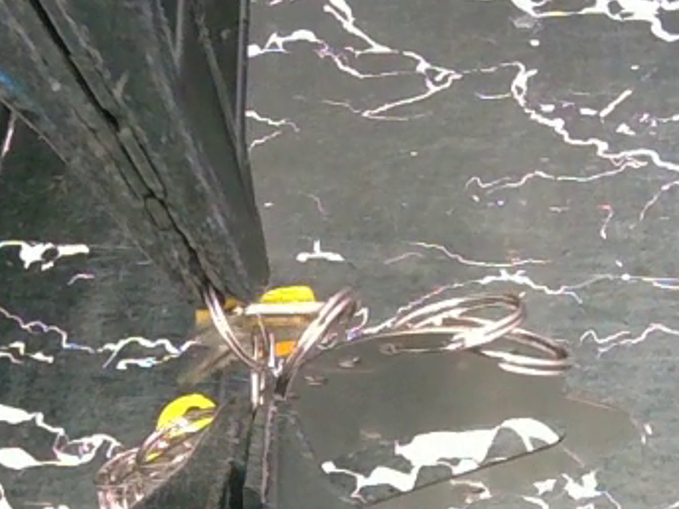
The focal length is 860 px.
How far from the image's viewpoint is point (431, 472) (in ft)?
0.892

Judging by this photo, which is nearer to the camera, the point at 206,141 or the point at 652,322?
the point at 206,141

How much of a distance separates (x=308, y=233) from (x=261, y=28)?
0.330ft

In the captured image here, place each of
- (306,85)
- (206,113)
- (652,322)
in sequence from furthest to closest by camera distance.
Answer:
(306,85)
(652,322)
(206,113)

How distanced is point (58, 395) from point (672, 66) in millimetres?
260

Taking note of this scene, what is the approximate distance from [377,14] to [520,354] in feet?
0.517

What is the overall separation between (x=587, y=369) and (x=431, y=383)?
2.03 inches

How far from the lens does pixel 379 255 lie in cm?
30.9

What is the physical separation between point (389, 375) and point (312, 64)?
0.137 meters

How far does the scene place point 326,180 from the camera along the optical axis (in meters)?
0.326

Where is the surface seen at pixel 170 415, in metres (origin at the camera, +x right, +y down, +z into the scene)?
(-0.057, 0.054, 0.283)

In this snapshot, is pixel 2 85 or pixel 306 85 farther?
pixel 306 85

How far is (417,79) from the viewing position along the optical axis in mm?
345

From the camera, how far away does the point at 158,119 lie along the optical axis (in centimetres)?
11.5

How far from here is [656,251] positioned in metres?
0.304

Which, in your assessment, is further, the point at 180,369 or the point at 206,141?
the point at 180,369

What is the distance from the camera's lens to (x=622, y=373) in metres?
0.284

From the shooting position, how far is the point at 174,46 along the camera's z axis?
0.121 meters

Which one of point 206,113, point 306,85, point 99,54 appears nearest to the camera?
point 99,54

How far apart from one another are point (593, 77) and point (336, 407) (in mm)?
164

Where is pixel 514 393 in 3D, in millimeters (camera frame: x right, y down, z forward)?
(57, 46, 283)

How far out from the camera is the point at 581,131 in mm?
329

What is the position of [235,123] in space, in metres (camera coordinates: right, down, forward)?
(-0.017, -0.021, 0.142)
